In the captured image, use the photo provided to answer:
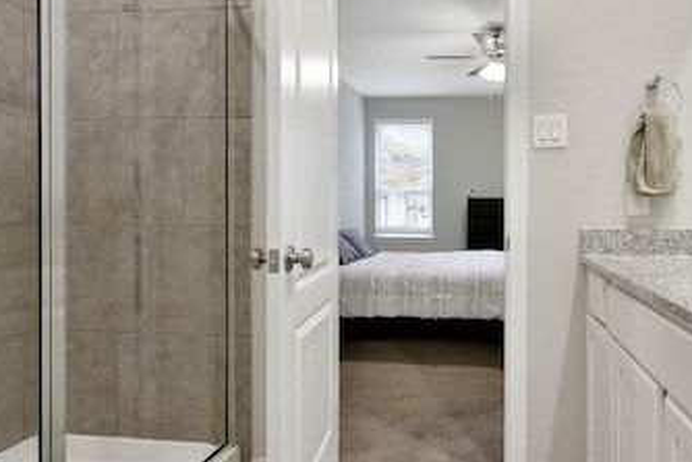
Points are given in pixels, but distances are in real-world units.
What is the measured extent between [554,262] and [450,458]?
0.93 metres

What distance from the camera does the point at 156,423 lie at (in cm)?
212

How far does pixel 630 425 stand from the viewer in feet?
3.84

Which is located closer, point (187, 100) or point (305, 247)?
point (305, 247)

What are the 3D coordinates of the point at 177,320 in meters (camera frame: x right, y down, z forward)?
(-0.64, 0.35, 2.14)

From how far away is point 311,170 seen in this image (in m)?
1.53

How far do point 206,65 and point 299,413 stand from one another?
1367mm

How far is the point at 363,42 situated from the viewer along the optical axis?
448 centimetres

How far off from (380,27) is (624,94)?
281 cm

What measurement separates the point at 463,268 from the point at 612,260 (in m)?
2.32

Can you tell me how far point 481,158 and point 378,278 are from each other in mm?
3345

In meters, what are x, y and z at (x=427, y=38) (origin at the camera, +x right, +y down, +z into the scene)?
(0.75, -1.71, 4.31)

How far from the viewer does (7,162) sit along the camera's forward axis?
178 centimetres

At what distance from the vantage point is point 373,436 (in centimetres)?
230

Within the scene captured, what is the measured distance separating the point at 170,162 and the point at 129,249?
38cm

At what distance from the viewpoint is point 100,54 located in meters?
1.98

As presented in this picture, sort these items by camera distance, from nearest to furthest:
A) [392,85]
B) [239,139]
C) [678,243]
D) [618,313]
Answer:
[618,313]
[678,243]
[239,139]
[392,85]

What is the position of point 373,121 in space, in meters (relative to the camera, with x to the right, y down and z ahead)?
(0.44, -1.51, 6.80)

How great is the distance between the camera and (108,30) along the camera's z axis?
2007 mm

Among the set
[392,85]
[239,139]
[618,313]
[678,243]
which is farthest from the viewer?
[392,85]

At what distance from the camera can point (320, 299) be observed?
5.31ft

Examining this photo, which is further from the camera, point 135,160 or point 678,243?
point 135,160

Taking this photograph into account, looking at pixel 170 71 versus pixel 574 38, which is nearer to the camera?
pixel 574 38
